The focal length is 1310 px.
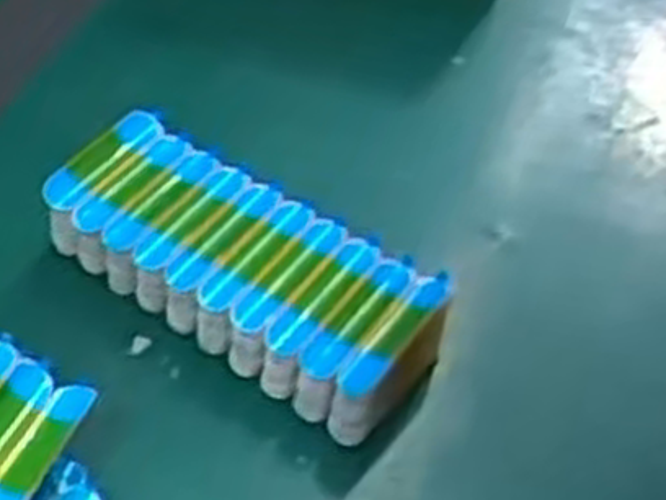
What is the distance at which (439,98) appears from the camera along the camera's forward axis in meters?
0.647

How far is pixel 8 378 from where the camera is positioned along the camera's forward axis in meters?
0.401

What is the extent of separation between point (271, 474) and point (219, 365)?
4.8 cm

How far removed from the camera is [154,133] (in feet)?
1.778

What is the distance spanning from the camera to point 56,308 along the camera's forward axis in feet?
1.722

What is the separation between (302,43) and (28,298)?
0.682 ft

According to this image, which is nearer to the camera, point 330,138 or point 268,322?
point 268,322

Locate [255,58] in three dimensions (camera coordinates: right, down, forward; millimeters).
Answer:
(-38, -94, 637)

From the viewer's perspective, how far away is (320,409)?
0.494 m

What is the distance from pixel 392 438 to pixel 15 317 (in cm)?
15.6

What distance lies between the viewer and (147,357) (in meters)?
0.514

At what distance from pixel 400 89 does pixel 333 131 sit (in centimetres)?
4.0

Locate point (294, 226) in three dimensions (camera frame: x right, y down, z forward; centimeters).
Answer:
(-1.5, -0.9, 52.3)

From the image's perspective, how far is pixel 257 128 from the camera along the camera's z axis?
24.89 inches

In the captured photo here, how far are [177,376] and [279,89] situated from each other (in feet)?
0.592

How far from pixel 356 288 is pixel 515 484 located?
94mm

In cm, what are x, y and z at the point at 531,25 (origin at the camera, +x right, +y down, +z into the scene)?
(10.1, -11.6, 68.8)

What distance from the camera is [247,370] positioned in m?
0.507

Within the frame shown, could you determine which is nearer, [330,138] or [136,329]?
[136,329]

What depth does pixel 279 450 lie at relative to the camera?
1.656ft

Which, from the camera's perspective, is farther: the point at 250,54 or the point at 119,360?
the point at 250,54
